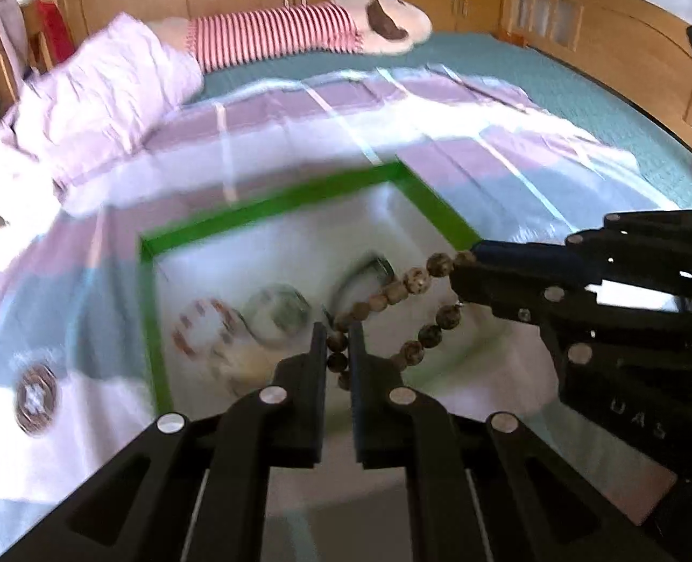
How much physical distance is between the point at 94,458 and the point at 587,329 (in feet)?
1.044

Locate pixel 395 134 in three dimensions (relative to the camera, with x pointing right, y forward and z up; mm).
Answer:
(81, 488, 232)

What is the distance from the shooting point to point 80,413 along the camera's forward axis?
0.204m

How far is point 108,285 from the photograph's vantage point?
11.89 inches

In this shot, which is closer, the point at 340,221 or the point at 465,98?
the point at 340,221

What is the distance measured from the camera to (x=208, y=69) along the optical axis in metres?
0.730

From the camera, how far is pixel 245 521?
0.146 ft

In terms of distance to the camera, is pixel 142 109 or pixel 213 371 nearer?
pixel 213 371

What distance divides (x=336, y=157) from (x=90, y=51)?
0.603m

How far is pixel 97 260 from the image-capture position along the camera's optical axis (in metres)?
0.324

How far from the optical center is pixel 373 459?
71mm

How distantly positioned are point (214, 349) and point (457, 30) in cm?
158.3

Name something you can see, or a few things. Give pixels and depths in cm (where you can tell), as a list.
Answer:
- striped plush toy (303, 33): 76.2 cm
- brown bead bracelet (400, 291)
- green box (281, 205): 30.4 cm
- crumpled pink quilt (98, 106): 40.1 cm

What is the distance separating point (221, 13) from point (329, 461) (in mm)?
1236

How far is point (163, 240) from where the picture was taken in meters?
0.268

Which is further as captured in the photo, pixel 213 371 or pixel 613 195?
pixel 613 195

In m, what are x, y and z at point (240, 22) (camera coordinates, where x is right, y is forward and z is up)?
(-0.301, 0.702, 0.736)

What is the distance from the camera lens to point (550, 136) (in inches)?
18.77
